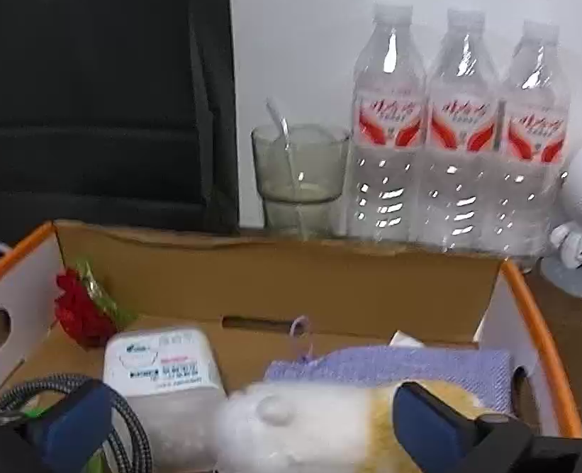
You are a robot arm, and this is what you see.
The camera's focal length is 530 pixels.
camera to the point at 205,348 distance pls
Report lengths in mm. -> 289
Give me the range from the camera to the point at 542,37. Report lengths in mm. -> 382
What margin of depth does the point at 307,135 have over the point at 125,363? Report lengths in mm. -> 213
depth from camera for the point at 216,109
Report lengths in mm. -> 434
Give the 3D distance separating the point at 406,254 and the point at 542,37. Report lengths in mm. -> 230
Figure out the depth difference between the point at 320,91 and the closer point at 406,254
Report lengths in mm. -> 148
